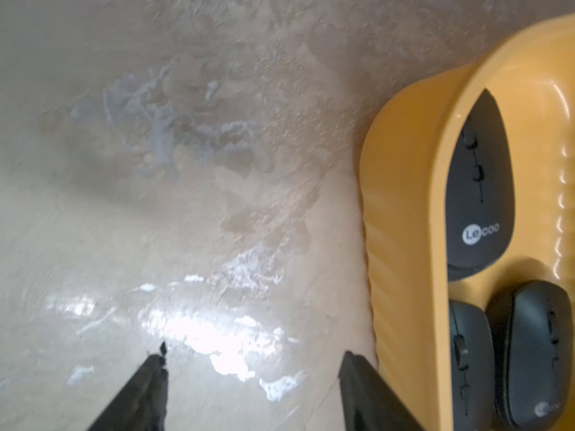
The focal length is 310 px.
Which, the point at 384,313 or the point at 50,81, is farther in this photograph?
the point at 384,313

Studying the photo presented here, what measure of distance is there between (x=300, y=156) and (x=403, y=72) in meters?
0.068

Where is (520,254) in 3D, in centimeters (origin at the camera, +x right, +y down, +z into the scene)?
(14.7, 2.2, 20.9)

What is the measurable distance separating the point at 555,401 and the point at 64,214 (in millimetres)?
291

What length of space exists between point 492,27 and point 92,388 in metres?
0.269

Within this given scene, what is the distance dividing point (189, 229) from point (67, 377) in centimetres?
8.7

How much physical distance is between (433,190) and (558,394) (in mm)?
191

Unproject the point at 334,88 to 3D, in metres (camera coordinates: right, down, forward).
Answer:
(0.022, -0.059, 0.150)

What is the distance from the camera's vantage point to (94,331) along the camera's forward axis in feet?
0.456

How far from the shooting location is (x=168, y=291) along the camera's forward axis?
14.7 cm

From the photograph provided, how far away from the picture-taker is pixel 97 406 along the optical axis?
0.485 feet

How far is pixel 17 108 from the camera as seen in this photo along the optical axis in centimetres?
11.0

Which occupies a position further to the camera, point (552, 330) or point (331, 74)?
point (552, 330)

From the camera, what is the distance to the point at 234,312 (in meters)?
0.161

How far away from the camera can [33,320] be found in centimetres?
12.9

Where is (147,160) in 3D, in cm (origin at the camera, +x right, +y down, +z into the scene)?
(-6.3, -2.3, 13.0)

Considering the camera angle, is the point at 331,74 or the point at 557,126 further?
the point at 557,126

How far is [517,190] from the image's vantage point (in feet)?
0.643

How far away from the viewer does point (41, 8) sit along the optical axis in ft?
0.344

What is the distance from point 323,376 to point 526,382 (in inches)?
4.77

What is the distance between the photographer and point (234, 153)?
142 mm

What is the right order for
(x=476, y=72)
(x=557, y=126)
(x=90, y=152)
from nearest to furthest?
(x=476, y=72) < (x=90, y=152) < (x=557, y=126)

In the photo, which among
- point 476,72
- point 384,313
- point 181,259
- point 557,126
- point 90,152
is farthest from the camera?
point 557,126
